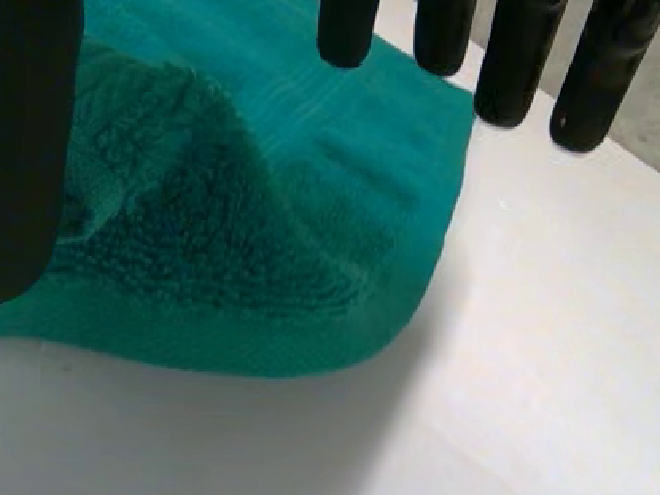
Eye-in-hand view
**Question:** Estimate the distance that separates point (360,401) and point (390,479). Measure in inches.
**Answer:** 0.9in

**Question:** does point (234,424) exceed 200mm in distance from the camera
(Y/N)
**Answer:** N

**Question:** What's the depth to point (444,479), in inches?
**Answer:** 6.5in

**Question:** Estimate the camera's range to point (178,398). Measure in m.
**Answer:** 0.142m

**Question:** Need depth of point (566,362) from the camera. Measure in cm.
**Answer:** 24.1cm

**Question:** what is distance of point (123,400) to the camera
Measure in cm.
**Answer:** 13.6cm

